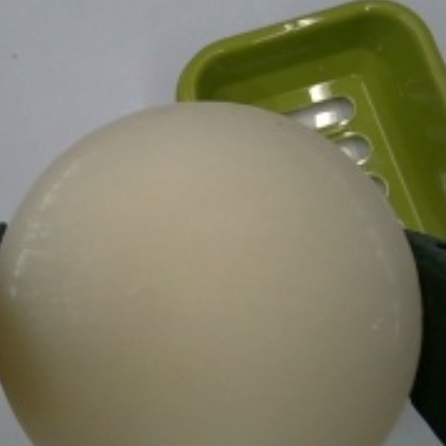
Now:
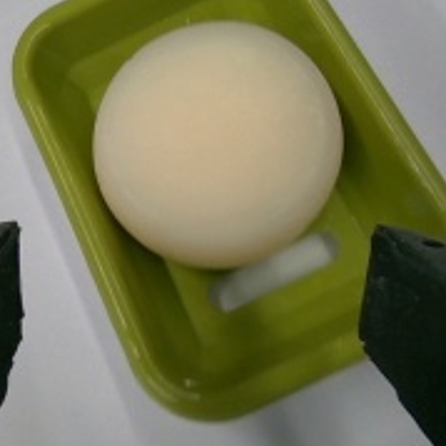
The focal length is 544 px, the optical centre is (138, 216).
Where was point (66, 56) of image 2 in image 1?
[220, 79]
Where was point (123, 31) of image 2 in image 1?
[270, 66]
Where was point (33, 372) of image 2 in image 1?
hidden
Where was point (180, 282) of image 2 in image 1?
hidden
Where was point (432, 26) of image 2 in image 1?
out of view
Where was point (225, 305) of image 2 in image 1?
hidden
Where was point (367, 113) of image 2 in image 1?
out of view
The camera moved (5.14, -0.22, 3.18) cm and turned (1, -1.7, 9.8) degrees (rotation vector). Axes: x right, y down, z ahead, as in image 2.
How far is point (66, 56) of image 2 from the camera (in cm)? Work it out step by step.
Match in image 1: (220, 79)
Lens distortion: small
With the camera's turn undone = (220, 79) rotated by (-1, 1.7, -9.8) degrees = (212, 75)
Shift in x = 212 - 66 = 146 px
Pixels from centre = 212 - 138 = 74 px
Depth = (focal length * move right - pixels from centre * move ahead) / shift = (544 * 5.14 - 74 * 3.18) / 146 = (2796.16 - 235.32) / 146 = 2560.84 / 146 = 17.5 cm
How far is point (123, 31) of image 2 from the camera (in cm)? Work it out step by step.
Match in image 1: (270, 66)
Lens distortion: small
With the camera's turn undone = (270, 66) rotated by (-1, 1.7, -9.8) degrees = (260, 53)
Shift in x = 260 - 123 = 137 px
Pixels from centre = 260 - 138 = 122 px
Depth = (focal length * move right - pixels from centre * move ahead) / shift = (544 * 5.14 - 122 * 3.18) / 137 = (2796.16 - 387.96) / 137 = 2408.2 / 137 = 17.6 cm
